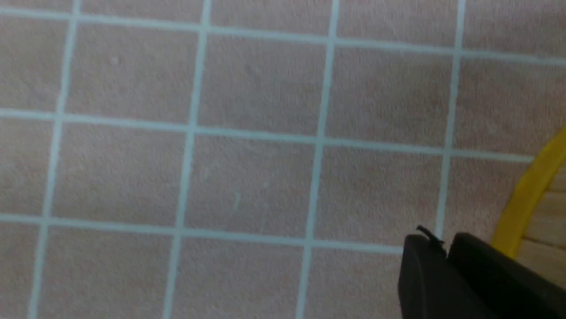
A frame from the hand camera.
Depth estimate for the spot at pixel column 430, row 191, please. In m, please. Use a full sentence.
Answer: Relative to the camera, the spot at pixel column 430, row 191 sits at a depth of 0.154 m.
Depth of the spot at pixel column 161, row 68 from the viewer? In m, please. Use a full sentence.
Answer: The spot at pixel column 161, row 68 appears at a camera distance of 0.154 m.
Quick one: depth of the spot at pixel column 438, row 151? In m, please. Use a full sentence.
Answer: The depth of the spot at pixel column 438, row 151 is 0.155 m.
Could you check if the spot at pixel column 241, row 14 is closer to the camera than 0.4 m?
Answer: yes
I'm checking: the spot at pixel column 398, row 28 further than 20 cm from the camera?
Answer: no
